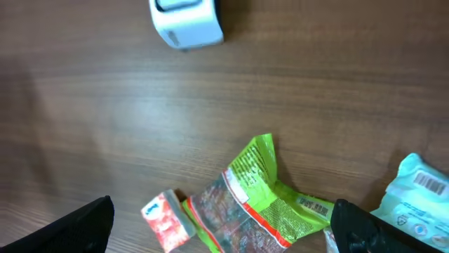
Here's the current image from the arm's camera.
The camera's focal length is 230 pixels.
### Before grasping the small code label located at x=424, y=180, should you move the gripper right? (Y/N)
Y

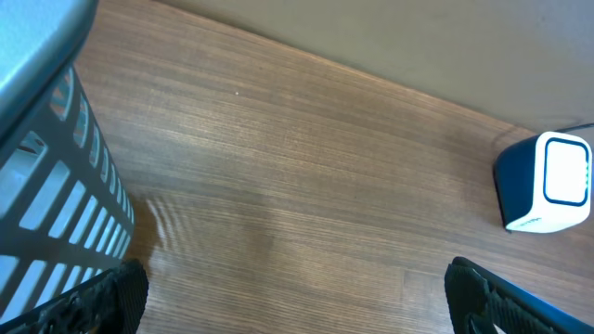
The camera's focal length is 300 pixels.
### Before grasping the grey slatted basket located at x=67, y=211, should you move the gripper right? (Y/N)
N

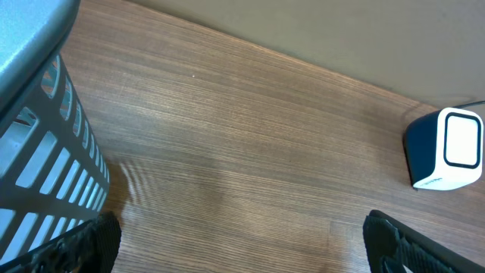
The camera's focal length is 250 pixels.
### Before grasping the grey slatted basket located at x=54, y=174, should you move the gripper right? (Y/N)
N

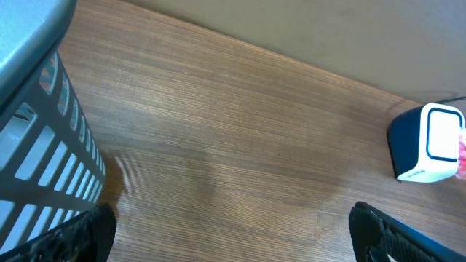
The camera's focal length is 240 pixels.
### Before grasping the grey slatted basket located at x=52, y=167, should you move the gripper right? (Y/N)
N

